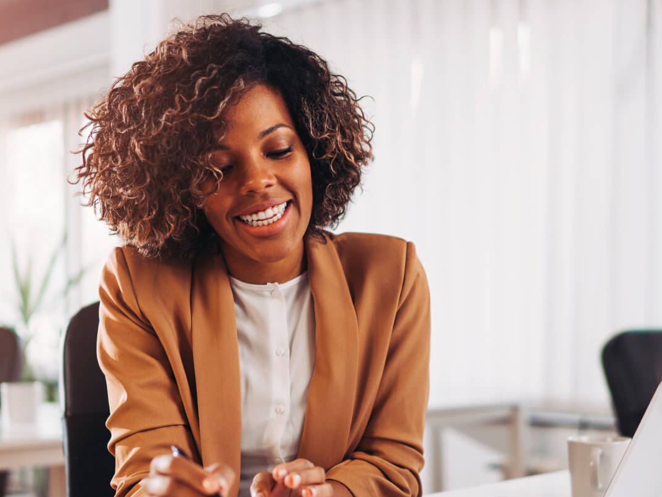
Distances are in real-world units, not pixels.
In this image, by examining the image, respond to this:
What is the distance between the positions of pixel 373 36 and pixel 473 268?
3.72 feet

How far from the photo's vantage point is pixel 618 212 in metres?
3.08

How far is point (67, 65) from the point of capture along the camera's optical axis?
17.3 ft

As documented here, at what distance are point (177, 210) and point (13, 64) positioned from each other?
4.70 m

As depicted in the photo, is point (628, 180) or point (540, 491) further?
point (628, 180)

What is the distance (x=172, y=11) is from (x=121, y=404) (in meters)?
3.49

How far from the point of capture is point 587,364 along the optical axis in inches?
125

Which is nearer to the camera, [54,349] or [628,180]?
[628,180]

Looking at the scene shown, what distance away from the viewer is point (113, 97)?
1.32m

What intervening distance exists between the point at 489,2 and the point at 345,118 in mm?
2289

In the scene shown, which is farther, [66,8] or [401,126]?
[66,8]

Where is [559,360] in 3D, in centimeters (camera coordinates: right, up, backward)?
(84, -41, -324)

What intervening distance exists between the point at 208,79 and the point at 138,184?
0.18 metres

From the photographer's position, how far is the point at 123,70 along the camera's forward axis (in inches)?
175

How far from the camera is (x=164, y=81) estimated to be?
4.19ft

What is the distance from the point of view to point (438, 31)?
11.9 ft

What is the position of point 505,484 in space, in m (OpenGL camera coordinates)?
(0.27, -0.37, -1.38)

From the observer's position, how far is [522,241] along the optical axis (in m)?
3.36

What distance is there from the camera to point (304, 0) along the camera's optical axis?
4152 mm

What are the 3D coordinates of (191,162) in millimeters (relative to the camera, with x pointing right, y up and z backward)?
(-188, 117, -1228)

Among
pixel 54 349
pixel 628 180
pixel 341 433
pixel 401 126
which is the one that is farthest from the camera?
pixel 54 349

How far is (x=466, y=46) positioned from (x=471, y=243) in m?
0.79

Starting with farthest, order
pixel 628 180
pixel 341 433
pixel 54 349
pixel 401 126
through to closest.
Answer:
pixel 54 349
pixel 401 126
pixel 628 180
pixel 341 433
